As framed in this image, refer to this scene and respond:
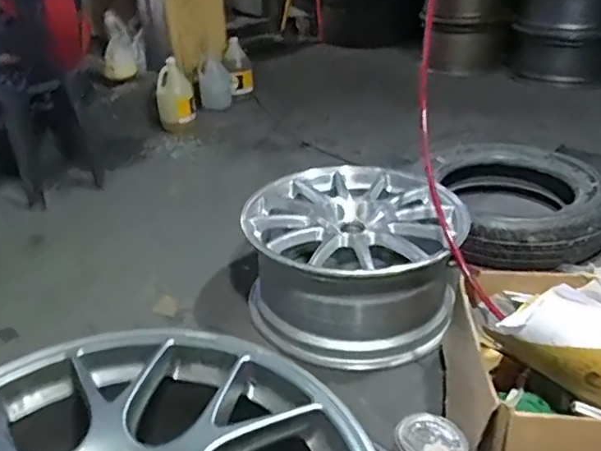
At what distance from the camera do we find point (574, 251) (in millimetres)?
1424

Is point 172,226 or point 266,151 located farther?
point 266,151

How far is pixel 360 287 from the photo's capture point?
1.140 m

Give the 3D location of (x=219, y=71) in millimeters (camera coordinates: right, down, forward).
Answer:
(-403, -761, 2815)

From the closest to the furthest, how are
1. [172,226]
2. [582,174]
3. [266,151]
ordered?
1. [582,174]
2. [172,226]
3. [266,151]

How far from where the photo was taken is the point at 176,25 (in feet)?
8.801

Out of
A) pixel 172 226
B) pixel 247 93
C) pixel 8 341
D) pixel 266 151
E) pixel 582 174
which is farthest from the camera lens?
pixel 247 93

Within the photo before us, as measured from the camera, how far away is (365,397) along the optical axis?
1.125m

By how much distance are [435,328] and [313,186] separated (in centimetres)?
45.1

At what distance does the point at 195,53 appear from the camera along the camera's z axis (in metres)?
2.755

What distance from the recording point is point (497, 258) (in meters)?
1.427

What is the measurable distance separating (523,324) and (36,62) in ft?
6.179

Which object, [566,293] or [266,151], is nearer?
[566,293]

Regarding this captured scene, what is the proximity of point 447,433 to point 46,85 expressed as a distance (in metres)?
1.820

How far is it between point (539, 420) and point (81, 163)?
5.978 ft

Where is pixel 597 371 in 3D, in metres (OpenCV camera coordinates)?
(0.406, 0.201, 0.815)

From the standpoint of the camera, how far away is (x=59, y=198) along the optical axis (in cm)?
189.8

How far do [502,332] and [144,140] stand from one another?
74.62 inches

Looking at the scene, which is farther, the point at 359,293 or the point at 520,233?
the point at 520,233

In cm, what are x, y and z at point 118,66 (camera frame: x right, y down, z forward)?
(-87.2, -76.3, 268.8)

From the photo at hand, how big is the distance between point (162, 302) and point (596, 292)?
0.991m

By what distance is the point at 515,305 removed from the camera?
111.5 centimetres

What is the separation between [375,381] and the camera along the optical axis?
117.6cm
